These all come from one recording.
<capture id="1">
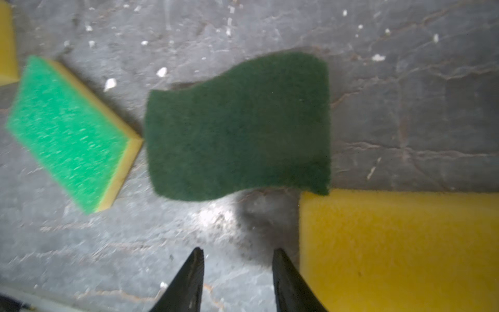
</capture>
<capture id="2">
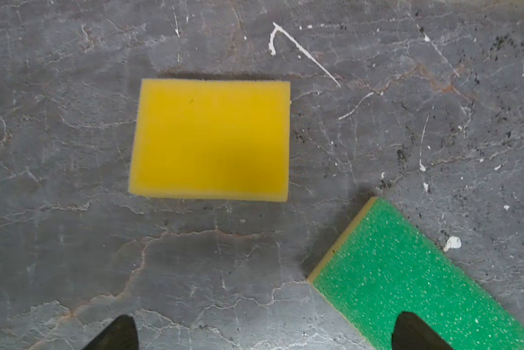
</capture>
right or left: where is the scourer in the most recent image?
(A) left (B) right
B

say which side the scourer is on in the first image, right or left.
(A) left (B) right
A

